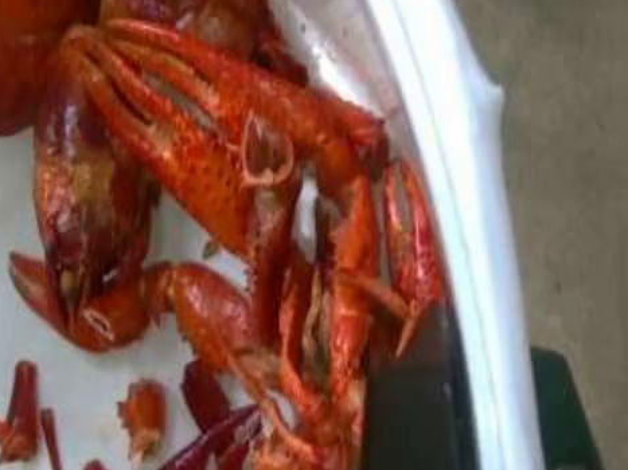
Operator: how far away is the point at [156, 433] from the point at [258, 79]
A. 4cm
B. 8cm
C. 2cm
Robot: B
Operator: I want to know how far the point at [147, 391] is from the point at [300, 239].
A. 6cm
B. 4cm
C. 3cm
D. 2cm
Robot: A
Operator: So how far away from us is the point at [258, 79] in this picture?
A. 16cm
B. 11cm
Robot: A
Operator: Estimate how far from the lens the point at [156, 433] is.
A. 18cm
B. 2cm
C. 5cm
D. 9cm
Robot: A
